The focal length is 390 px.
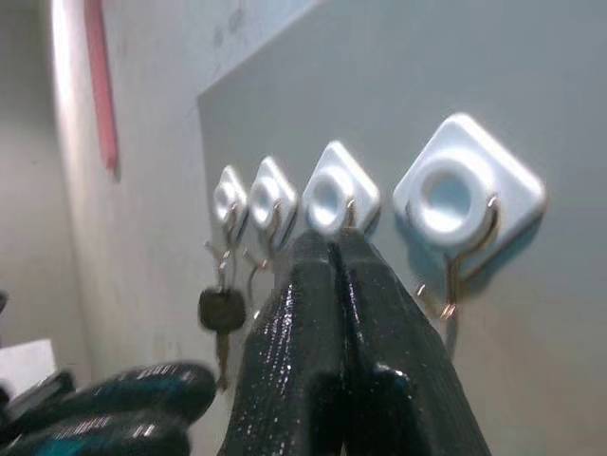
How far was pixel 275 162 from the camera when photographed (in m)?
0.231

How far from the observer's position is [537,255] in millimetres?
110

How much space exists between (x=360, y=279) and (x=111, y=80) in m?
0.741

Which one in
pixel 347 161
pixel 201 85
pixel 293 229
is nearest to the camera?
pixel 347 161

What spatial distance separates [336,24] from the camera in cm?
17.7

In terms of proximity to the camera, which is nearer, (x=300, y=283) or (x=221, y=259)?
(x=300, y=283)

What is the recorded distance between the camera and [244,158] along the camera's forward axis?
0.875 feet

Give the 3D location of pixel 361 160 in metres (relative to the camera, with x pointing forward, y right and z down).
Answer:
(0.170, 0.026, -0.028)

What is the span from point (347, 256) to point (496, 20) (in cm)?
9.4

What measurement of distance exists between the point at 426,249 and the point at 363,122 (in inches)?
2.47

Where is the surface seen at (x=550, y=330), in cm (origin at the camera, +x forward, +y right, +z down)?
(10.7, 6.9, 3.0)

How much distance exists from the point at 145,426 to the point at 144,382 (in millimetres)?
28

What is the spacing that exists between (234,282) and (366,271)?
0.224 m

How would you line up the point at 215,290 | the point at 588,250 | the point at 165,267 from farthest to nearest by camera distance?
the point at 165,267 > the point at 215,290 > the point at 588,250

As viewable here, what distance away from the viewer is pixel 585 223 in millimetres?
101

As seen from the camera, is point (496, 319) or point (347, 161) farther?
point (347, 161)

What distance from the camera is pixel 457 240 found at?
12.5 centimetres

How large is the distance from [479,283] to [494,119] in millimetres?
52

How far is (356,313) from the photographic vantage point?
0.217 ft

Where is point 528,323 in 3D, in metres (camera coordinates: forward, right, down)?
(0.111, 0.065, 0.029)

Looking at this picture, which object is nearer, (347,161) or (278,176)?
(347,161)

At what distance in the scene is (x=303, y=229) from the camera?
209mm

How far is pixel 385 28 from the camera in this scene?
15.2 cm
